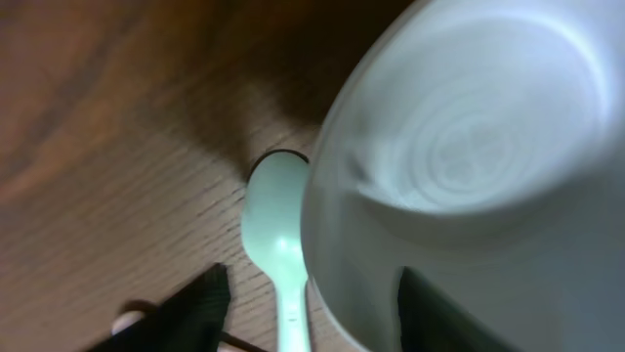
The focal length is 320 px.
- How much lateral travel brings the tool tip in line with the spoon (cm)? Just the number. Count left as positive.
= 1.4
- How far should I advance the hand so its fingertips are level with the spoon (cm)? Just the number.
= 2.8
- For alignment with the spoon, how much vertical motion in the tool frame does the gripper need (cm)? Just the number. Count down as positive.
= -1.2
